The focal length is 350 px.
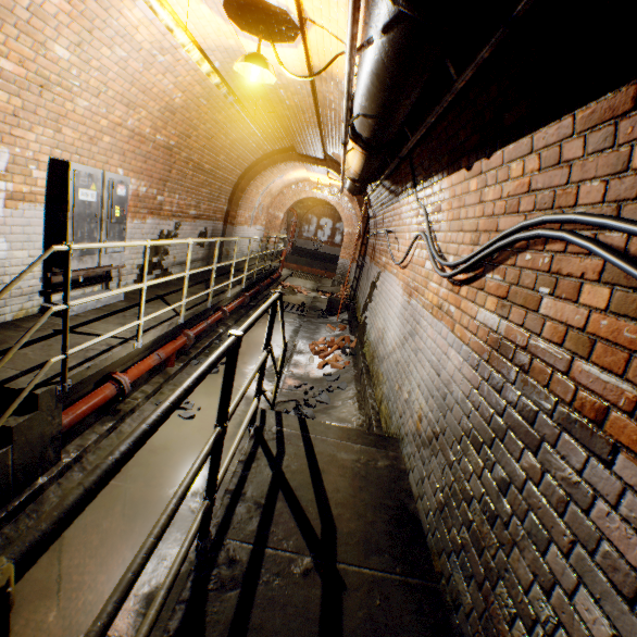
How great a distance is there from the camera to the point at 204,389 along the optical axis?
555cm

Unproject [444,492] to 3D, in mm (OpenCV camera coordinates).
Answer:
(803, 1116, 2183)

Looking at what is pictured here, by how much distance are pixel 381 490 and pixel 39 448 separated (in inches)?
117

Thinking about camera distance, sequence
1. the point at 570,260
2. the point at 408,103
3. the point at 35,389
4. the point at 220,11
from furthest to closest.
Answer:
the point at 220,11, the point at 35,389, the point at 408,103, the point at 570,260

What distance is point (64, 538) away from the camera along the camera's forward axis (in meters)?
2.81

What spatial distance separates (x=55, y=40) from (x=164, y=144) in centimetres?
272

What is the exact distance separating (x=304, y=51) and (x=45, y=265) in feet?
13.7

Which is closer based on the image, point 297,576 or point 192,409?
point 297,576

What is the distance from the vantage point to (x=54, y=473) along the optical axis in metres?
3.27

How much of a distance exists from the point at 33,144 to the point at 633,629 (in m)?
5.70

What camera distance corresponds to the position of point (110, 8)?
3.53 metres

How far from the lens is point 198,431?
14.8 feet

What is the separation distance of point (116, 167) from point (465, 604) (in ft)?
21.1

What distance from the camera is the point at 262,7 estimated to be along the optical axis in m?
3.51

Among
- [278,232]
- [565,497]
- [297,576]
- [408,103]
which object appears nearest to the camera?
[565,497]

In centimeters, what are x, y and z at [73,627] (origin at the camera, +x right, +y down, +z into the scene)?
(-160, 202, 226)

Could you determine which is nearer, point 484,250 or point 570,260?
point 570,260

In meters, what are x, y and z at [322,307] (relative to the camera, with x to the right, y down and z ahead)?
(0.14, -0.41, 12.65)

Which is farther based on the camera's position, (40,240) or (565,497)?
(40,240)

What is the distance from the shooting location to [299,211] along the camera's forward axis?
30.7 metres

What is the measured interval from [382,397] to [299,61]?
441cm

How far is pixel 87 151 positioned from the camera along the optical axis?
185 inches

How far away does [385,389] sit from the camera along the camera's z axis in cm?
442
